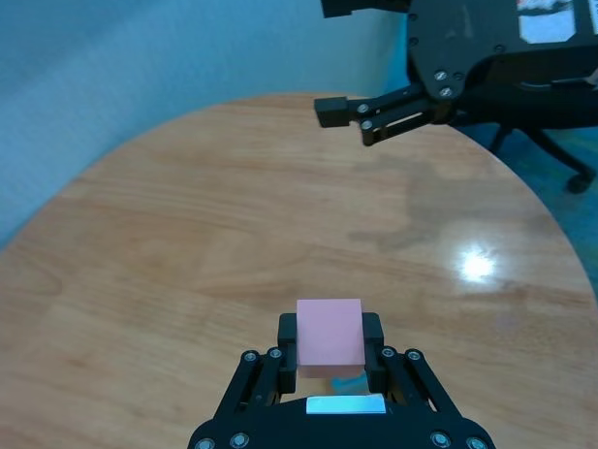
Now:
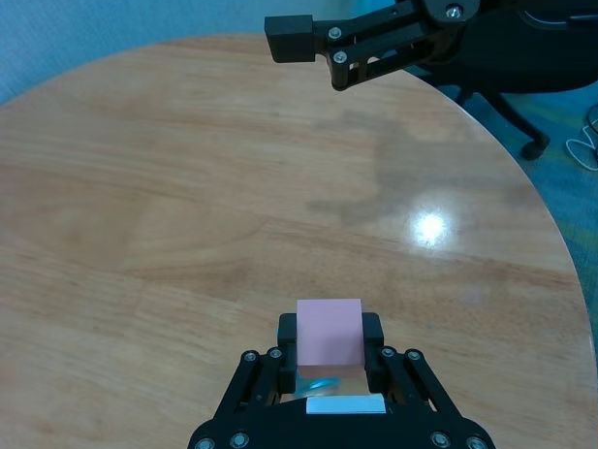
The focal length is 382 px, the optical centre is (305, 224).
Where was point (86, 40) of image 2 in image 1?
[165, 103]
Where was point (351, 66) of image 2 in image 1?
[375, 129]
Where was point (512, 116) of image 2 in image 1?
[554, 151]
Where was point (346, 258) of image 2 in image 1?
[381, 279]
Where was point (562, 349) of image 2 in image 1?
[579, 361]
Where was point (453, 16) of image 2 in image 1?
[445, 94]
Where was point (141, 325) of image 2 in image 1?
[210, 333]
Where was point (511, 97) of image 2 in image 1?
[552, 132]
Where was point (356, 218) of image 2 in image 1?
[390, 246]
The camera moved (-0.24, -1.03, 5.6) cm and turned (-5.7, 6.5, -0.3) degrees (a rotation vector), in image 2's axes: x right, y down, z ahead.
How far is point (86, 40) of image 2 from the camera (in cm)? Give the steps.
Same point in image 1: (165, 103)
Lens distortion: small
Corrected for the turn = (165, 103) rotated by (5.7, -6.5, 0.3) degrees = (108, 51)
Parallax in x = 108 − 86 = 22 px
Pixels from centre = 108 − 305 = -197 px
Depth = (focal length × move right − pixels from centre × move ahead) / parallax = (382 × (-0.24) − (-197) × 5.6) / 22 = (-91.68 − (-1103.2)) / 22 = 1011.52 / 22 = 46.0 cm
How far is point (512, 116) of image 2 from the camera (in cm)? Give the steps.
Same point in image 1: (554, 151)
Lens distortion: small
Corrected for the turn = (554, 151) rotated by (5.7, -6.5, 0.3) degrees = (502, 118)
Parallax in x = 502 − 512 = -10 px
Pixels from centre = 502 − 305 = 197 px
Depth = (focal length × move right − pixels from centre × move ahead) / parallax = (382 × (-0.24) − 197 × 5.6) / (-10) = (-91.68 − 1103.2) / (-10) = -1194.88 / (-10) = 119.5 cm
